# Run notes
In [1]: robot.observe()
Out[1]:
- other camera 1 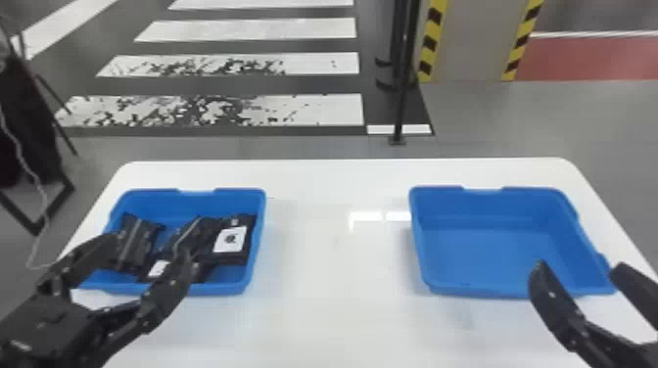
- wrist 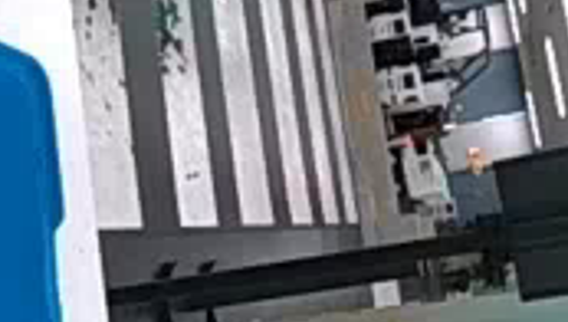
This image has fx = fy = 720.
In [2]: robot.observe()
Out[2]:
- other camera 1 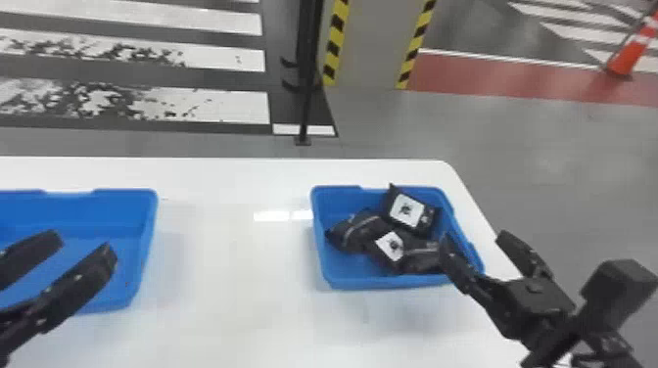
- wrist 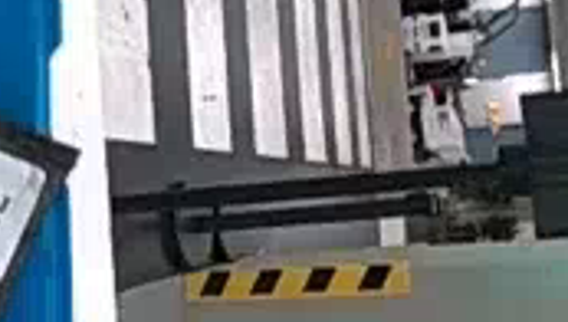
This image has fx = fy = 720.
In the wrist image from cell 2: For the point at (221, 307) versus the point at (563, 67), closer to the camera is the point at (221, 307).
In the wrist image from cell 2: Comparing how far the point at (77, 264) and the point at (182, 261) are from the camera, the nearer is the point at (77, 264).
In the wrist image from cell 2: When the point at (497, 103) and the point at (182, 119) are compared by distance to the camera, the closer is the point at (182, 119).
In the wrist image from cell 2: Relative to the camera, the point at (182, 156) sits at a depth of 265 centimetres.
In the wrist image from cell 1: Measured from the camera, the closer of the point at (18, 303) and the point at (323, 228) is the point at (18, 303).
